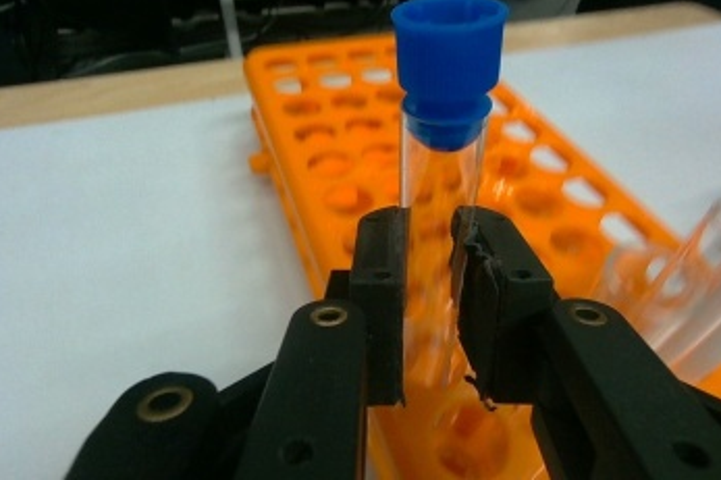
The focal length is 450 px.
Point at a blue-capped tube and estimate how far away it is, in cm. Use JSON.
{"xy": [433, 154], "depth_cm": 6.7}
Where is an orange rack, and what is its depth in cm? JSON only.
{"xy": [325, 90], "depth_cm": 22.1}
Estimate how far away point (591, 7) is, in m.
1.38
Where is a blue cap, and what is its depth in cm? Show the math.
Location: (422, 17)
Edge pixels: (399, 73), (497, 73)
Size in the image = 497 - 399 = 98 px
Physical size ≈ 1.4 cm
Depth = focal length × physical size / size in the image = 450 × 1.4 / 98 = 6.4 cm
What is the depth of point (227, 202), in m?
0.23
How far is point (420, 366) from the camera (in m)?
0.09
